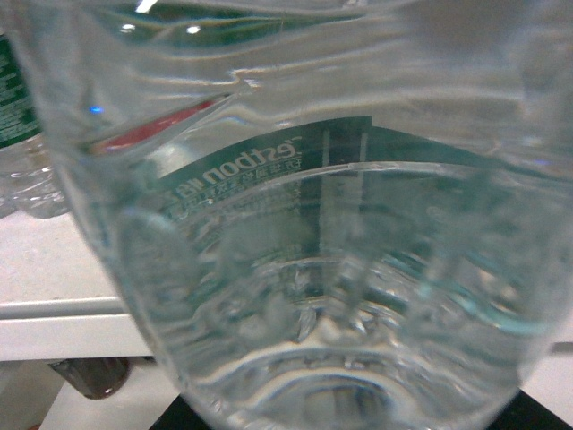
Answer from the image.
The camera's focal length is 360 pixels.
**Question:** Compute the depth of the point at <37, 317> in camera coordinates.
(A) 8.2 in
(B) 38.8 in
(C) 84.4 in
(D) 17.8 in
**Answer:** (A)

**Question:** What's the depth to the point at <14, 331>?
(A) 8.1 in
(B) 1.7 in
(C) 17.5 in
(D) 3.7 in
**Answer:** (A)

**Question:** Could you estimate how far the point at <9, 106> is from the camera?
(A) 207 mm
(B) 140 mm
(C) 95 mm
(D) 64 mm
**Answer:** (A)

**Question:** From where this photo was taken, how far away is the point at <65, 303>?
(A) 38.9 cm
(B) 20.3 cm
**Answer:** (B)

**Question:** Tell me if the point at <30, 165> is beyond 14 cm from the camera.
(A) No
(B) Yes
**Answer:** (B)

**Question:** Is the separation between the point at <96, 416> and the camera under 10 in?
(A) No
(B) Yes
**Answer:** (A)

